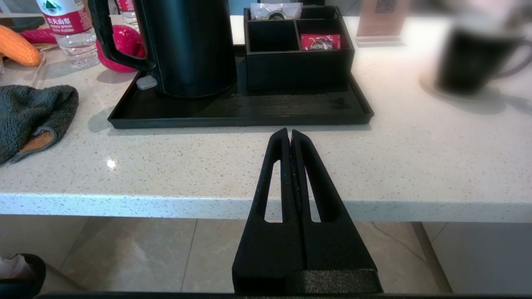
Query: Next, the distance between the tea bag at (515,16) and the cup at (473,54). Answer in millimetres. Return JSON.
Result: {"result_mm": 82}
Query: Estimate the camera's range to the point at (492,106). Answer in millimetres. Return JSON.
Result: {"result_mm": 405}
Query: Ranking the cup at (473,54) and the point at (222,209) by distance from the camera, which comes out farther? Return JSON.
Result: {"result": "cup at (473,54)"}
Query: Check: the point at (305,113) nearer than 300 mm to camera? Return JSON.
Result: {"result": false}
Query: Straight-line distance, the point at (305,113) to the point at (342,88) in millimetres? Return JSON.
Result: {"result_mm": 90}
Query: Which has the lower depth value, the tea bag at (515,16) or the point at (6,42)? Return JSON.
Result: {"result": "tea bag at (515,16)"}
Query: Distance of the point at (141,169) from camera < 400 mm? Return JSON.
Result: {"result": true}
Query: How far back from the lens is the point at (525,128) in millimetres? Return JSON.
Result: {"result_mm": 366}
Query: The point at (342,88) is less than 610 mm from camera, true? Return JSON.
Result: {"result": true}
